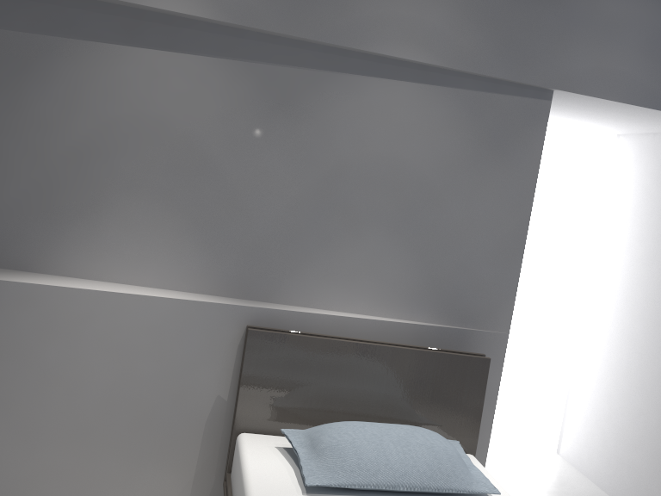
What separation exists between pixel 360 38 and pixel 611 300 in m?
2.30

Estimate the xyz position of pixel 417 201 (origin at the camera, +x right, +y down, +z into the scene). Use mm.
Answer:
(379, -203, 3304)

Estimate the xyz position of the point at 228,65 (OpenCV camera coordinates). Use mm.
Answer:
(-414, -740, 3103)

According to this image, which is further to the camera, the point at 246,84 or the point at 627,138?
the point at 627,138

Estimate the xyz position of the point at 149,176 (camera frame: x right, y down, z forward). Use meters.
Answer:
(-0.73, -0.29, 3.10)

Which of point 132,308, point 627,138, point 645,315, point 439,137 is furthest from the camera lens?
point 627,138

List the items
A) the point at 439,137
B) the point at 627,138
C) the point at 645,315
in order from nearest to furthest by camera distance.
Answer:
1. the point at 439,137
2. the point at 645,315
3. the point at 627,138

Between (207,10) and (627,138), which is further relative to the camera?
(627,138)

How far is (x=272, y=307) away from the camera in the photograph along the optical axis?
10.3ft

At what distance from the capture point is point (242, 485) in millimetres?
2585

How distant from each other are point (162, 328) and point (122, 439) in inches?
18.4

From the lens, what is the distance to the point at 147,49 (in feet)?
9.99

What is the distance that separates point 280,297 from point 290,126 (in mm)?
723

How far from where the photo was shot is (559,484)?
4217 millimetres

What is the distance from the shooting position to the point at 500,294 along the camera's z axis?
3418mm

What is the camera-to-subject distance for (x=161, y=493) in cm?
309

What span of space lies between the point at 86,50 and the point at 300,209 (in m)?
1.06

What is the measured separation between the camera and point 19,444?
291 cm

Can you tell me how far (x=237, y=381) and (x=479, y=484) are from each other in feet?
3.42

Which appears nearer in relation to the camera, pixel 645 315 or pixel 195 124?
pixel 195 124

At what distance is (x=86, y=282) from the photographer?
3049 mm

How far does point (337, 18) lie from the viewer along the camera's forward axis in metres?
3.09

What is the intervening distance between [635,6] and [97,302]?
2.61m
